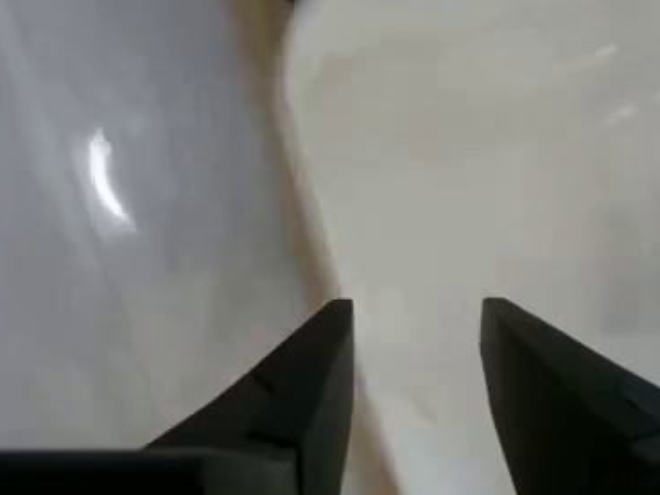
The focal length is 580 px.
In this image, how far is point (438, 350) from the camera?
30.3cm

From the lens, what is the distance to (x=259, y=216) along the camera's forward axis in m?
0.296

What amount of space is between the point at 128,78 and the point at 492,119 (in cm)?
18.4

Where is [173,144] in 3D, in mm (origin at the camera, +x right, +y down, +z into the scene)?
(-75, -50, 288)

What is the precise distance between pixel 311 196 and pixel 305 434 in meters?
0.240

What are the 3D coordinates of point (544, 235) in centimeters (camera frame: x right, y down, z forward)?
(11.8, -0.6, 31.2)

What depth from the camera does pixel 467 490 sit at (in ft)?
0.899

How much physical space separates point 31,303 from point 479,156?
0.233 metres

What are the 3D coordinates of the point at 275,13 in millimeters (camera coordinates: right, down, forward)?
(-26, -115, 286)

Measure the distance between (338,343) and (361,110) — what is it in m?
0.225

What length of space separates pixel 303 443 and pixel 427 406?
24.4 centimetres

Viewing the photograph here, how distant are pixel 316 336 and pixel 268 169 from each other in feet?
0.707

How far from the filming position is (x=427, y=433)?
28.7 centimetres

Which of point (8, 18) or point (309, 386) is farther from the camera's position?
point (8, 18)

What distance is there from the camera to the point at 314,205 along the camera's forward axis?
0.977 feet

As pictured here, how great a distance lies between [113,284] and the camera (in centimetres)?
29.1

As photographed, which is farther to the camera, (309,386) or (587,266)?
(587,266)

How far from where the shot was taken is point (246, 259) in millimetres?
298

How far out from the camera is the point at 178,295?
0.295 meters

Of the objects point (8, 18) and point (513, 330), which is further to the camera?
point (8, 18)

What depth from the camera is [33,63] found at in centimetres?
27.7
